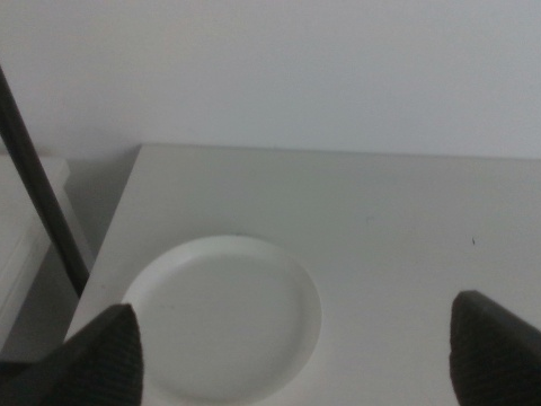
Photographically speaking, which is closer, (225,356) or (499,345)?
(499,345)

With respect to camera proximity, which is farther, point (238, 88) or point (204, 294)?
point (238, 88)

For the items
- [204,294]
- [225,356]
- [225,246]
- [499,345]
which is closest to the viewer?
[499,345]

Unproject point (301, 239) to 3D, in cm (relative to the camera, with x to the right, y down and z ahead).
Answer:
(3.5, 4.1, 57.3)

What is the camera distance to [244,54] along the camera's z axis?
59.0cm

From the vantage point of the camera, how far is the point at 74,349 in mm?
94

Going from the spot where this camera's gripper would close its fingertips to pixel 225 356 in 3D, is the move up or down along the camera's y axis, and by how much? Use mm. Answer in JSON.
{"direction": "down", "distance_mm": 110}

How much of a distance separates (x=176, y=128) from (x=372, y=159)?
0.261 meters

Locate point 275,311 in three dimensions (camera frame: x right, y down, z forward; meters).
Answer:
(0.005, 0.107, 0.504)

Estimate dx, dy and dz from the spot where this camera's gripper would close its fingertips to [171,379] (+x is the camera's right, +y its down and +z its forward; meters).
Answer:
(-0.094, 0.125, 0.336)

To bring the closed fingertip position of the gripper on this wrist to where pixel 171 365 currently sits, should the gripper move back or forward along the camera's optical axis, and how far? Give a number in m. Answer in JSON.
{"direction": "forward", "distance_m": 0.345}

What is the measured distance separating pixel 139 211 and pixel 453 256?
1.190 feet

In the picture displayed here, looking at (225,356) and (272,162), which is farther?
(272,162)

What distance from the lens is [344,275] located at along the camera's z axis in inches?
21.06

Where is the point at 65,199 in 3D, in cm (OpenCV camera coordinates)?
(-27.6, -0.5, 69.9)

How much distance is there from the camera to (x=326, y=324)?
0.492 meters

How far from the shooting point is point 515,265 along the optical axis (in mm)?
545

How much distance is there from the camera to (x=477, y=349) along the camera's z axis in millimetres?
103

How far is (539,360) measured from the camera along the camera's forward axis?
0.083m

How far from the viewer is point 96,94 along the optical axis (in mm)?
644

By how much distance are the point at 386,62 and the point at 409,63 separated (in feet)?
0.087

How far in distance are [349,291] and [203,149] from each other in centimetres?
29.4

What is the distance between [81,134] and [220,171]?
197 millimetres

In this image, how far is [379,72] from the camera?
0.589 meters

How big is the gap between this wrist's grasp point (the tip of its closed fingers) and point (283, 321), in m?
0.385

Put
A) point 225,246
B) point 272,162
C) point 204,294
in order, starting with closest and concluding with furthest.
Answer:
1. point 204,294
2. point 225,246
3. point 272,162

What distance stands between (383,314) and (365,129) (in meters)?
0.251
